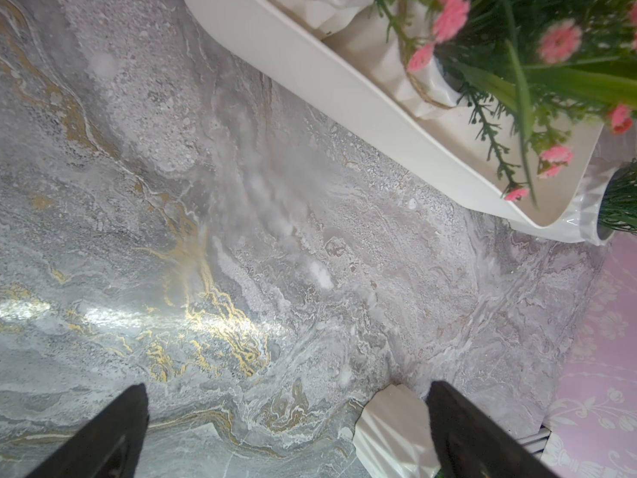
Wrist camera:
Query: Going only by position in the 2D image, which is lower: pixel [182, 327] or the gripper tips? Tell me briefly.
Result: The gripper tips are lower in the 2D image.
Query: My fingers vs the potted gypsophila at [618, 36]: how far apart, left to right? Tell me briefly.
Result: Estimate: 0.113 m right.
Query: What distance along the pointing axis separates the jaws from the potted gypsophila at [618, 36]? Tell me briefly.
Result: Around 0.054 m to go.
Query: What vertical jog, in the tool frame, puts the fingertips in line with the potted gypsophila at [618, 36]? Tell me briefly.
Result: A correction of 0.099 m up.
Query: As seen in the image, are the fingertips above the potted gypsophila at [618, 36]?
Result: No.
